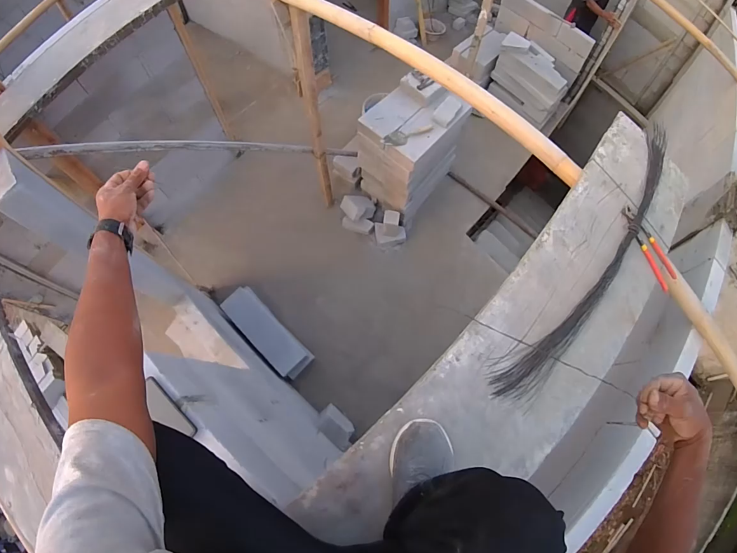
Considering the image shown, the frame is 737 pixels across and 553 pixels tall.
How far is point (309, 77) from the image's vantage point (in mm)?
1543

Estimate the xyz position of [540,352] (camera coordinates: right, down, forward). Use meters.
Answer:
(0.338, 0.150, 0.706)

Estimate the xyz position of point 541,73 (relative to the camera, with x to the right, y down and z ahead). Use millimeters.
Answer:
(1399, -1525, 2533)

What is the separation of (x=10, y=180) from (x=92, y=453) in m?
0.894

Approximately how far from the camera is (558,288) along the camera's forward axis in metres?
0.744

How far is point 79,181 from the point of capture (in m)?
1.694

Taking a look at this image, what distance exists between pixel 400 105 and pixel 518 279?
160.2 centimetres

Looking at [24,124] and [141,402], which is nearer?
[141,402]

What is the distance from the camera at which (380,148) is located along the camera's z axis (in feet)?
6.733

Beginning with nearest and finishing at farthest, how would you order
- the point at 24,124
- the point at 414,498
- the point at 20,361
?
the point at 414,498
the point at 20,361
the point at 24,124

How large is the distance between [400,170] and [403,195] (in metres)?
0.286

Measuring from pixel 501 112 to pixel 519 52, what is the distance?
229.6 cm

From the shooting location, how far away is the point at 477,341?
2.374 ft

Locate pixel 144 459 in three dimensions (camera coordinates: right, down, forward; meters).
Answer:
(-0.184, 0.160, 0.267)

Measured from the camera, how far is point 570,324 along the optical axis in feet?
2.346

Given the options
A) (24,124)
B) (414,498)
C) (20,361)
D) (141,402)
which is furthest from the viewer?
(24,124)

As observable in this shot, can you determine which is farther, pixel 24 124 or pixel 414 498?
pixel 24 124

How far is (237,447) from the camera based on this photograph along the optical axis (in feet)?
2.551

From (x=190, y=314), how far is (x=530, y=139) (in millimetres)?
1601

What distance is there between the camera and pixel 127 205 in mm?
477

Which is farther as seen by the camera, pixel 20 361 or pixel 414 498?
pixel 20 361

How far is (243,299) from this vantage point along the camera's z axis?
2.210 m

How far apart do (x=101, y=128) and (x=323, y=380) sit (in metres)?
1.959
